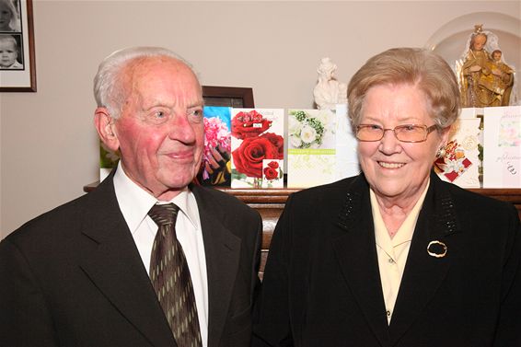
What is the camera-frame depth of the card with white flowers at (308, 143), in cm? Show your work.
Opposite edges: (311, 109), (311, 187)
Actual size across the view ≈ 34.0 cm
Size in pixels = 187 - 109 = 78 px
Focal length ≈ 550 px
Depth = focal length * actual size / size in pixels = 550 * 34.0 / 78 = 239.7 cm
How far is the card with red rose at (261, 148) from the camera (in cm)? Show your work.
Opposite edges: (257, 108), (257, 187)
Actual size across the view ≈ 34.4 cm
Size in pixels = 187 - 108 = 79 px
Depth = focal length * actual size / size in pixels = 550 * 34.4 / 79 = 239.5 cm
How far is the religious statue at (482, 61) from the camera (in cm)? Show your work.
Opposite edges: (481, 24), (481, 107)
Actual size across the view ≈ 39.1 cm
Size in pixels = 107 - 24 = 83 px
Depth = focal length * actual size / size in pixels = 550 * 39.1 / 83 = 259.1 cm
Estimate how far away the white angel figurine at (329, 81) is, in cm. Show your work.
Opposite edges: (328, 57), (327, 109)
Actual size across the view ≈ 23.7 cm
Size in pixels = sqrt((328 - 327)^2 + (109 - 57)^2) = 52 px
Depth = focal length * actual size / size in pixels = 550 * 23.7 / 52 = 250.7 cm
